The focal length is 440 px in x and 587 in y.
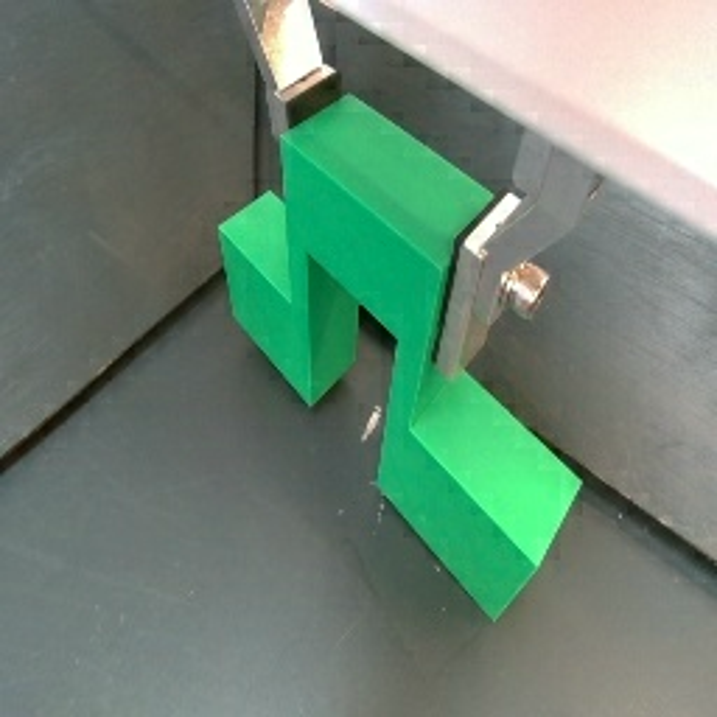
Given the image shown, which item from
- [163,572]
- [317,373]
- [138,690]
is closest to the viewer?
[138,690]

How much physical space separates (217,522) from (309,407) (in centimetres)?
5.9

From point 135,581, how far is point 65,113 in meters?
0.17

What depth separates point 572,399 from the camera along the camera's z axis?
0.620 ft

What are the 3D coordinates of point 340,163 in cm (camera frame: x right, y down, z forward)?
(-0.3, -4.6, 13.6)

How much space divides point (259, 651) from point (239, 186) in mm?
196

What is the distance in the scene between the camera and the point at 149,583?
6.81 inches

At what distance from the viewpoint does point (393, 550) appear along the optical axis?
7.09 inches

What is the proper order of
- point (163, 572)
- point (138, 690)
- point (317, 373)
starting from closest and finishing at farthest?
1. point (138, 690)
2. point (163, 572)
3. point (317, 373)

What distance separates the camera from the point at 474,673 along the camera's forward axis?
0.16m

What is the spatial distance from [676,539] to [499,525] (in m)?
0.10

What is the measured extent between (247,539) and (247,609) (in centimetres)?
2.2

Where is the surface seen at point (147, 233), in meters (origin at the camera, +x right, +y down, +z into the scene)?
(-0.109, -0.052, 0.235)

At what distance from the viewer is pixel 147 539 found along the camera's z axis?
18.3 centimetres

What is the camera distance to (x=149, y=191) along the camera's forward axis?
9.32 inches

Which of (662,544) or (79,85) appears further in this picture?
(79,85)

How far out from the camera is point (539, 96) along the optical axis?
0.07 m

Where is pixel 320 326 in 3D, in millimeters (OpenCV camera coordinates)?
(-13, -11, 189)

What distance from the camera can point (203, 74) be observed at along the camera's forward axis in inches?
10.12

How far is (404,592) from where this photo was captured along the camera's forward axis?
17.1 centimetres

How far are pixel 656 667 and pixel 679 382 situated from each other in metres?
0.08

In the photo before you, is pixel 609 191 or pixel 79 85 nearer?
pixel 609 191

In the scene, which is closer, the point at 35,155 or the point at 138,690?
the point at 138,690
